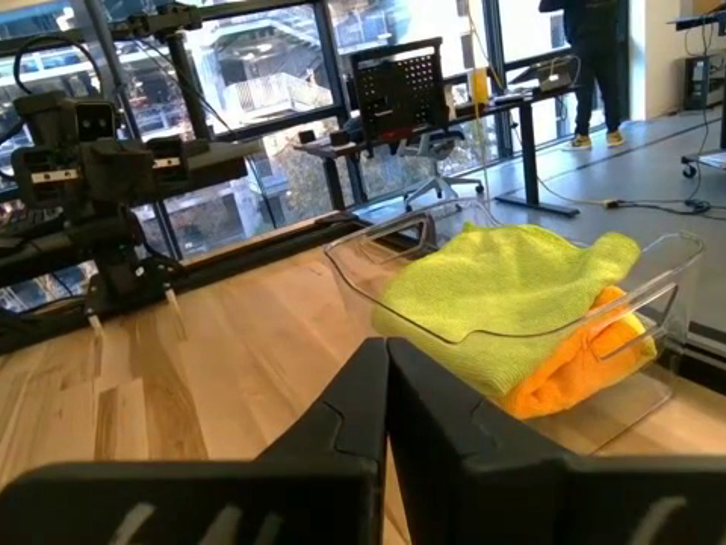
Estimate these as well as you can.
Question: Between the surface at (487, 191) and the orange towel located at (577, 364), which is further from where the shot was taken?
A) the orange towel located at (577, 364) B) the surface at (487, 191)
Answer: B

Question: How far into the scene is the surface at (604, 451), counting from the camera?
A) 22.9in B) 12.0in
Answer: B

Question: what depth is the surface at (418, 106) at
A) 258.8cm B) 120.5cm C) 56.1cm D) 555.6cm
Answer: A

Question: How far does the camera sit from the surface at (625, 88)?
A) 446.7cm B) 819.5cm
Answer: A

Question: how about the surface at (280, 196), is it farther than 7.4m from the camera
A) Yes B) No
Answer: B

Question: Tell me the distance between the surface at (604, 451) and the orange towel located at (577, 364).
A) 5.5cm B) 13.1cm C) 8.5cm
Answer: A

